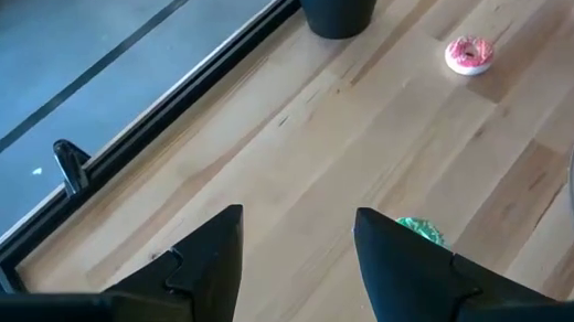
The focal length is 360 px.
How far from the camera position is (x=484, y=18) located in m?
0.46

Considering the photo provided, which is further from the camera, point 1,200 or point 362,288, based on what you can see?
point 1,200

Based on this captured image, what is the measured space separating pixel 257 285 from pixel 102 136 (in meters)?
1.60

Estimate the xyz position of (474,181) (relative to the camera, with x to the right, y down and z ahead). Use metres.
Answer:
(0.185, 0.020, 0.360)

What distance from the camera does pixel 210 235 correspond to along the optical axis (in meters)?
0.08

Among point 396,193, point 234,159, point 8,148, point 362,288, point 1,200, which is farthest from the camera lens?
point 8,148

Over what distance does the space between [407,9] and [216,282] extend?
1.640ft

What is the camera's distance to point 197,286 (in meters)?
0.06

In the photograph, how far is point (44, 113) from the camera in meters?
1.79

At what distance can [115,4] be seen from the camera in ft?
7.00

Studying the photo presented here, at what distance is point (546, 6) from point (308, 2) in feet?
0.97

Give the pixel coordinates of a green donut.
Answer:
[423,228]

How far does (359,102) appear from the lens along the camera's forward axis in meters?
0.42

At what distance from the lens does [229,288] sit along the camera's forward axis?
0.08 metres

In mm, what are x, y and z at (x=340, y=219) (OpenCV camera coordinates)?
(54, 60, 364)

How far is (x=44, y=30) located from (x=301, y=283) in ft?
8.18

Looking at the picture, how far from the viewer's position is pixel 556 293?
1.005 ft

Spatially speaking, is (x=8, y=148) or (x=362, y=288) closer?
(x=362, y=288)
